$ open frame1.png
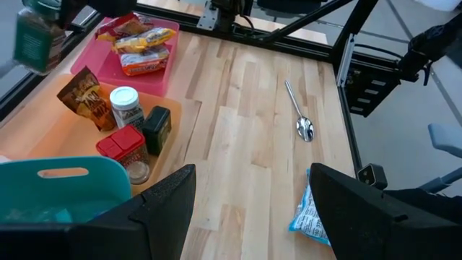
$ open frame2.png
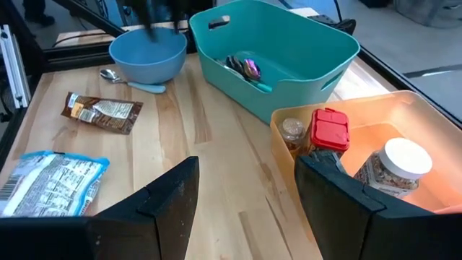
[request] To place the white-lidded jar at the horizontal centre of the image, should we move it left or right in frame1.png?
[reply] right
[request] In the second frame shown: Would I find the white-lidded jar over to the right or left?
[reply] right
